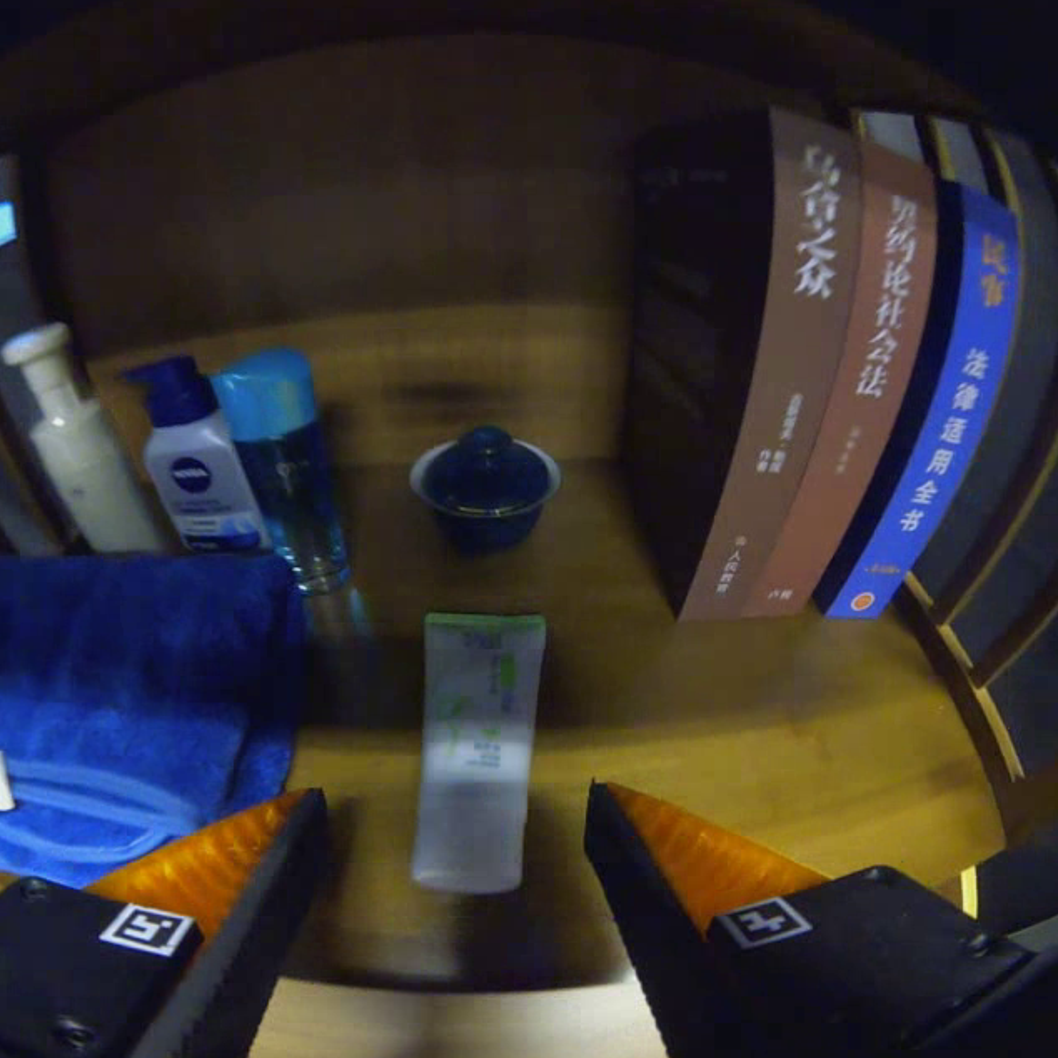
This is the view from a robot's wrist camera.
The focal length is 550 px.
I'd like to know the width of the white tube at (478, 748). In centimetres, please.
The white tube at (478, 748): about 4.3 cm.

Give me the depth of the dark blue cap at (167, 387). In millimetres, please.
About 220 mm.

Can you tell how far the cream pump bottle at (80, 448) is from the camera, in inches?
Around 8.5 in.

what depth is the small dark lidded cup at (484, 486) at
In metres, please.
It's roughly 0.259 m from the lens.

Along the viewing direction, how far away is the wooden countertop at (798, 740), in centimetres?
Somewhere near 19.2 cm.

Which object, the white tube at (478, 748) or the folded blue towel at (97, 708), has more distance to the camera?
The more distant is the white tube.

